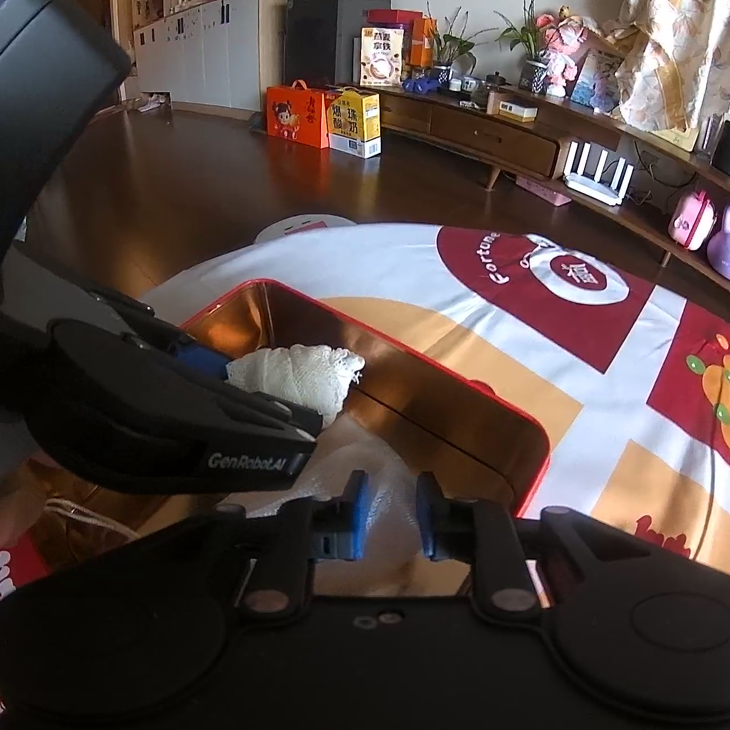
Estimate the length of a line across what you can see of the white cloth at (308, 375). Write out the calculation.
True size ~ 4.9 cm
Edge pixels: (253, 351), (347, 393)
Size in pixels = sqrt((347 - 253)**2 + (393 - 351)**2) = 103 px
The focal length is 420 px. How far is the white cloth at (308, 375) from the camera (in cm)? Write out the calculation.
Distance = focal length * true size / size in pixels = 420 * 4.9 / 103 = 20.0 cm
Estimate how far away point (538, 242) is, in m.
0.40
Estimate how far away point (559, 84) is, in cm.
128.3
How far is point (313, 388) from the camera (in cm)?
18.5
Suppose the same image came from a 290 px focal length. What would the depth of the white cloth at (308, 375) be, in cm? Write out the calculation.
Distance = focal length * true size / size in pixels = 290 * 4.9 / 103 = 13.8 cm
